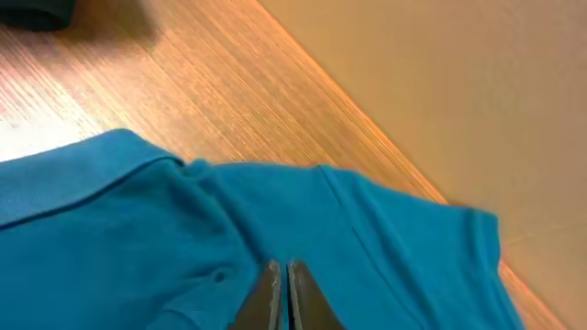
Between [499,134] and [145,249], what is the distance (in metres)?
0.295

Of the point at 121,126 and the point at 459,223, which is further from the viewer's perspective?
the point at 459,223

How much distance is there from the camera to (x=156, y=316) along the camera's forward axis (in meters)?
0.140

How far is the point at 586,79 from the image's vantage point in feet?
0.714

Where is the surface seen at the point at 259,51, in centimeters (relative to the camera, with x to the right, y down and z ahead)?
(-3.2, -11.5, 30.5)

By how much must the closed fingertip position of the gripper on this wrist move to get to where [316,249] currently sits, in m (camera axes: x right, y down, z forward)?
(0.018, 0.024, 0.110)

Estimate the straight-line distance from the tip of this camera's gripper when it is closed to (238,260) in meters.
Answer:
0.085

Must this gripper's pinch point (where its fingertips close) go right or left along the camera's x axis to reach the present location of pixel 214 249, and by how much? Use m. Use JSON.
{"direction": "left", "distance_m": 0.043}

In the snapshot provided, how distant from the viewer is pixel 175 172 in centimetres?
16.6

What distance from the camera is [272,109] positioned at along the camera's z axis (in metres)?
0.268

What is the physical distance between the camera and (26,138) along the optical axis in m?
0.160

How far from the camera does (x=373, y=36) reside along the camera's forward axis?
299 millimetres

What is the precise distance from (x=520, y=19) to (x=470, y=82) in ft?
0.182

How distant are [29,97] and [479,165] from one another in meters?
0.357

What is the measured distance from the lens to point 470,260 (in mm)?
269

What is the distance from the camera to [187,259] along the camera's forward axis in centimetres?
15.9

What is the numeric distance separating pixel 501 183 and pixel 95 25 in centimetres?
37.4

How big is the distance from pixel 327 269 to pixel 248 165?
9.1 centimetres

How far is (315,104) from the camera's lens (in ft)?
0.984

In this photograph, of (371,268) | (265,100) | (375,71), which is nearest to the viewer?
(371,268)

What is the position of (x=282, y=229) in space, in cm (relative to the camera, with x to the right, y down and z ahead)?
(-0.6, 4.4, 19.9)

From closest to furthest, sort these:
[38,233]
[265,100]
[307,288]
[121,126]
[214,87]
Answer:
[307,288] < [38,233] < [121,126] < [214,87] < [265,100]

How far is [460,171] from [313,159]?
0.160 metres

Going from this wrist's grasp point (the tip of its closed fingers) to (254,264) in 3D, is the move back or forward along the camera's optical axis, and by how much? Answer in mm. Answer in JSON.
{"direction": "forward", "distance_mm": 81}

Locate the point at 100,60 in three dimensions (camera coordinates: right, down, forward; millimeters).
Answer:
(-135, -74, 209)

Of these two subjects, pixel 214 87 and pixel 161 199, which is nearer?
pixel 161 199

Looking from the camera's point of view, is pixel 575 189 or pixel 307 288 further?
pixel 575 189
